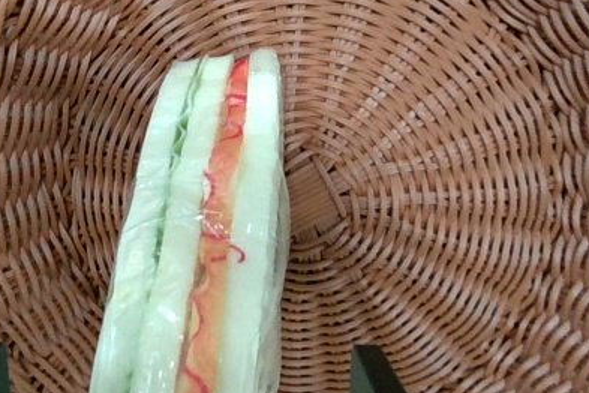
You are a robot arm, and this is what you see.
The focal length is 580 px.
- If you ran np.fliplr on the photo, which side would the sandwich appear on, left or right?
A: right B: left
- A
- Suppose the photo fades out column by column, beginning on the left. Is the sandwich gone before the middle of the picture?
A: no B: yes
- B
